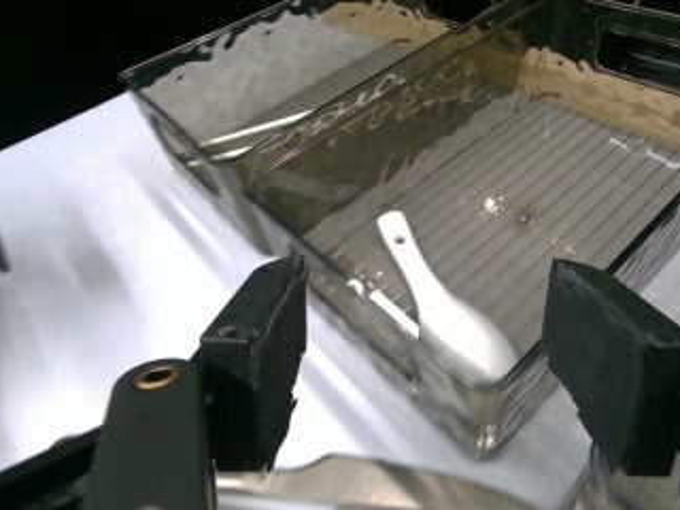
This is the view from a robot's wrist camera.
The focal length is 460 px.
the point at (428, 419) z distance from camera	20.8 centimeters.
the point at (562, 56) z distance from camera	32.1 centimeters.
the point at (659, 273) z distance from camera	22.9 centimeters.
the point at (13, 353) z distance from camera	29.3 centimeters.
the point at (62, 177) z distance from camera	41.3 centimeters.
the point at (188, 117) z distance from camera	37.9 centimeters.
